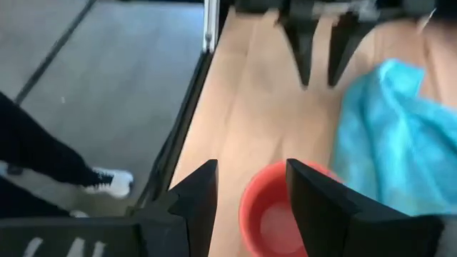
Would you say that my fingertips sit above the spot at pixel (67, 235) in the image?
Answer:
yes
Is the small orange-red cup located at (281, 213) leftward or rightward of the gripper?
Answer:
right
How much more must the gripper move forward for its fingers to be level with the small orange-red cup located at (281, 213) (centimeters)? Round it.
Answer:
11
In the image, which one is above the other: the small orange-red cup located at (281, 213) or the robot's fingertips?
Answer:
the robot's fingertips
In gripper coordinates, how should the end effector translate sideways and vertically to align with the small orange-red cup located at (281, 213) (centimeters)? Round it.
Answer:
4 right, 12 down
